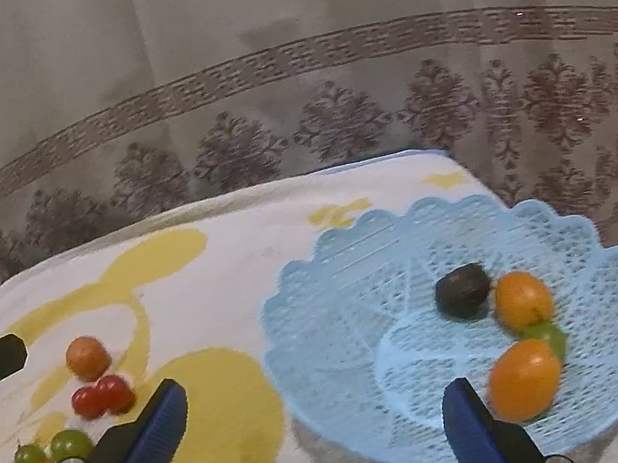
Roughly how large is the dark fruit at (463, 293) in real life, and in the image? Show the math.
Real span ≈ 3.6 cm
Edge pixels: (463, 265), (463, 321)
Apparent span = 321 - 265 = 56 px
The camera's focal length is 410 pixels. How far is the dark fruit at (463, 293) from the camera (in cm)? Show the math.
Depth = focal length × real span / apparent span = 410 × 3.6 / 56 = 26.4 cm
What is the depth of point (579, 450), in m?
0.16
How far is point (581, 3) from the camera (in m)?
0.37
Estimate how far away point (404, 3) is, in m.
0.47
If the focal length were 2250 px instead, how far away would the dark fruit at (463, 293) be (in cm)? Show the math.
Depth = focal length × real span / apparent span = 2250 × 3.6 / 56 = 144.6 cm
